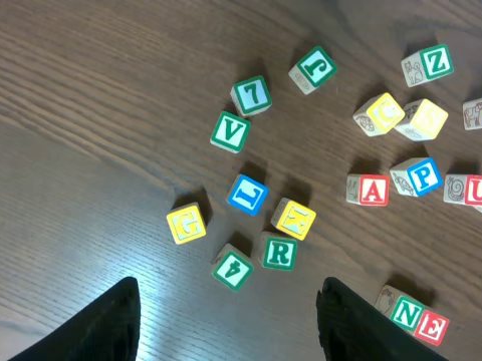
Suppose the yellow-faced cube at (185, 220) doesn't move. Would the gripper need to move left to come in line with it? (yes/no) Yes
Going straight, would the gripper come within 10 mm of the green-framed cube at (231, 130)? (yes/no) No
To drag the yellow-faced cube at (185, 220) across to the green-framed cube at (231, 130), does it go up or down in the image? up
Is a 140 mm forward movement of the gripper going to overshoot the yellow-faced cube at (185, 220) with the fingertips? (yes/no) No
